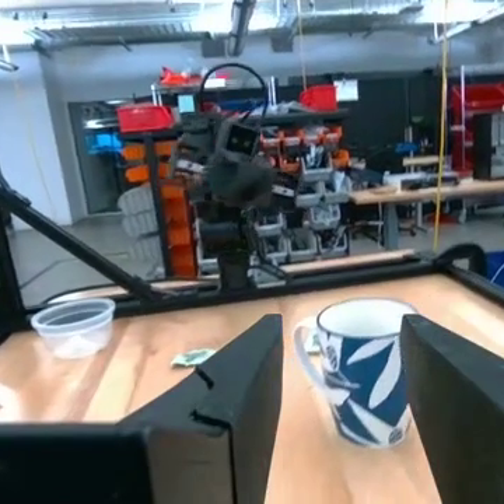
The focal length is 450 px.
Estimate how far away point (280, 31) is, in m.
4.95
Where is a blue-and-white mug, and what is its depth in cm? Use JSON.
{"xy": [370, 394], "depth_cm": 34.6}
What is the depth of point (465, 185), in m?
2.41
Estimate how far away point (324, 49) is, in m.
5.00
